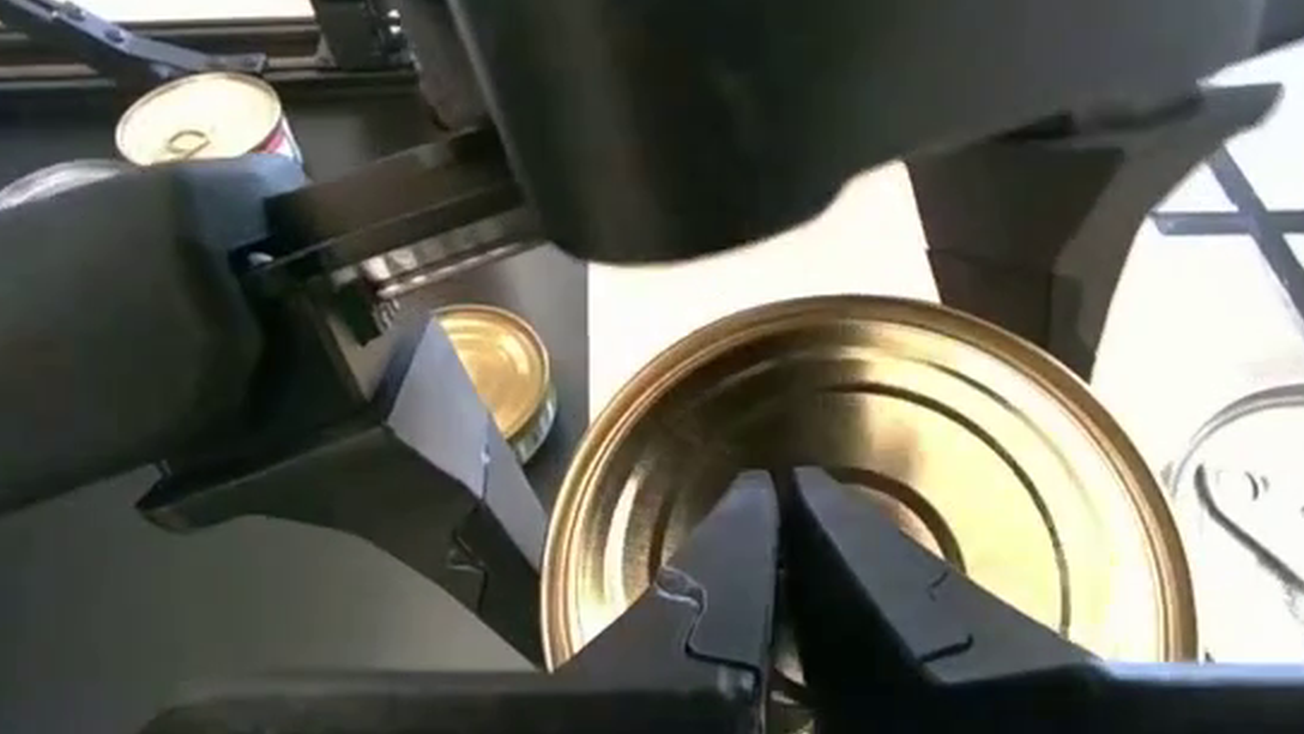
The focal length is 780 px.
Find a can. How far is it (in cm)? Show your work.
Pixel: (212, 116)
Endpoints: (120, 119), (283, 117)
Apparent span = √((283 - 120)² + (119 - 117)²) = 163 px
Actual span ≈ 8.9 cm
Depth = focal length · actual span / apparent span = 780 · 8.9 / 163 = 42.6 cm
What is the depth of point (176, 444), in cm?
8.6
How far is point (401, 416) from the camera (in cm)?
10.8
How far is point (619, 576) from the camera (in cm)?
11.0
